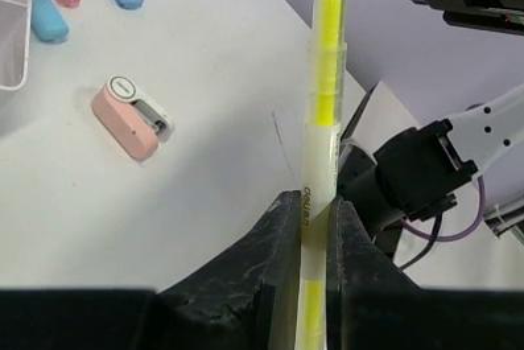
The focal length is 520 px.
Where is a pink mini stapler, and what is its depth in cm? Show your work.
Position in the image: (135, 120)
Opposite edges: (101, 88), (157, 144)
Size in pixels = √((157 - 101)² + (144 - 88)²) = 79 px
Physical size ≈ 6.1 cm
Depth = focal length · physical size / size in pixels = 520 · 6.1 / 79 = 40.2 cm
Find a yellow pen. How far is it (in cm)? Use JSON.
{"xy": [324, 120], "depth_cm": 13.0}
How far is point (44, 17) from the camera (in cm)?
40.7
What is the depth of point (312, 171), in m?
0.13
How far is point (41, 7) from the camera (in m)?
0.41
